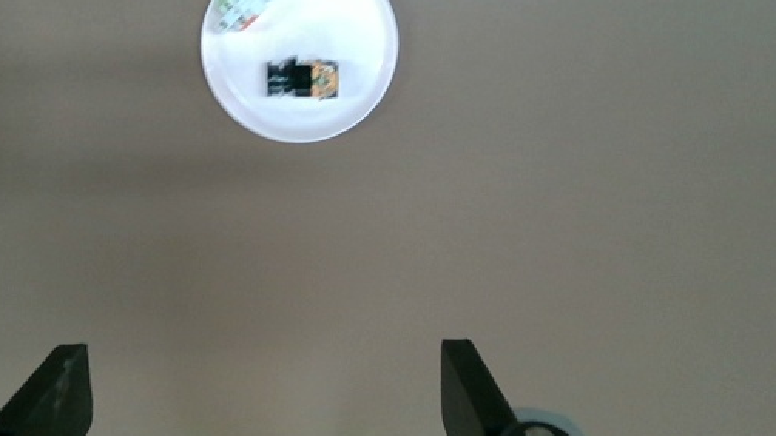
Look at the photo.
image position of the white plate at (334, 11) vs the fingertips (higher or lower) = Higher.
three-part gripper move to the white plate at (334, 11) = Right: 4.3 centimetres / up: 13.0 centimetres / forward: 41.9 centimetres.
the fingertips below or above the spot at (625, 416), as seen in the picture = Above.
